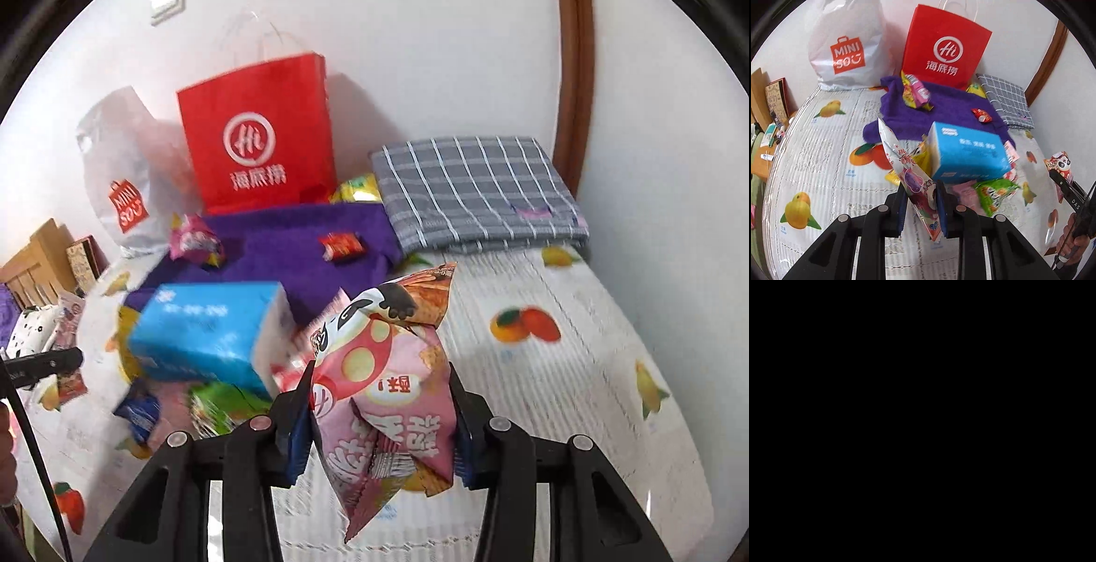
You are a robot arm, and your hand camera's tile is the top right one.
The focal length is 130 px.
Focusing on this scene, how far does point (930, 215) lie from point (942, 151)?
0.104 m

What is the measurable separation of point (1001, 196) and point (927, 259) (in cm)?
15.7

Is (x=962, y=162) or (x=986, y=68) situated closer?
(x=962, y=162)

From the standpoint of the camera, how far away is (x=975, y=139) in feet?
0.719

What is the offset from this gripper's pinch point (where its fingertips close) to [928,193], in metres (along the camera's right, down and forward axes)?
(0.006, 0.002, -0.025)

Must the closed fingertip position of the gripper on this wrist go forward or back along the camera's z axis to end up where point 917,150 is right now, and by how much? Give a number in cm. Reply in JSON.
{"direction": "forward", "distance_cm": 4.9}

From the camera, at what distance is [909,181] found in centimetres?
10.6

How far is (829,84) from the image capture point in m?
0.281

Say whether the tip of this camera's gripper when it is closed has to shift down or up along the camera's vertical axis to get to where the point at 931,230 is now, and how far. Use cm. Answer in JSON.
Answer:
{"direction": "down", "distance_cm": 3.8}

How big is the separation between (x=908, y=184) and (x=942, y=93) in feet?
1.174

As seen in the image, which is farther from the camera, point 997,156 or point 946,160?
point 997,156

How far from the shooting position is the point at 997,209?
0.196 metres

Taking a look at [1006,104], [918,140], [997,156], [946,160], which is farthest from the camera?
[1006,104]

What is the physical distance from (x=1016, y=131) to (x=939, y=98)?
1.105 ft

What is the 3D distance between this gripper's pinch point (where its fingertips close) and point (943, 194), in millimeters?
43

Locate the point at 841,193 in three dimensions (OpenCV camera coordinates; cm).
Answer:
(-12.1, 6.6, 16.8)

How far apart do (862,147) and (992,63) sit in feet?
1.932

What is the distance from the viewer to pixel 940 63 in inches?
12.76

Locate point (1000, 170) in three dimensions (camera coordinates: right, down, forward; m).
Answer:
(0.143, 0.038, 0.207)

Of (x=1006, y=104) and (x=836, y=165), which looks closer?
(x=836, y=165)

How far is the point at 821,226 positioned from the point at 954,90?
471 mm

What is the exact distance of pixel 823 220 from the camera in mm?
133

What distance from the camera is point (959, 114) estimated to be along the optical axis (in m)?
0.356

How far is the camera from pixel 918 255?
0.463 ft

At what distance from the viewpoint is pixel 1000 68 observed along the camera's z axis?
17.32 inches

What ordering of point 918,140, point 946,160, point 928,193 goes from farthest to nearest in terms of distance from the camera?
point 918,140 → point 946,160 → point 928,193

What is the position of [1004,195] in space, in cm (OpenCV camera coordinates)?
(14.5, 8.0, 18.9)
